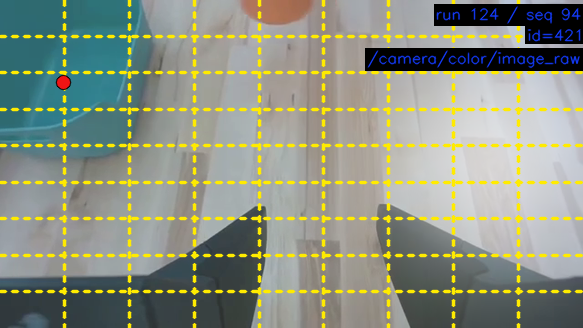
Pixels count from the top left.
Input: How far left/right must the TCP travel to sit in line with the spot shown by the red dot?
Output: 279 millimetres left
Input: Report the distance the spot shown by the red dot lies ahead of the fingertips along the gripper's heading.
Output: 255 millimetres
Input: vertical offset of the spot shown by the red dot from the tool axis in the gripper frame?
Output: 33 millimetres up
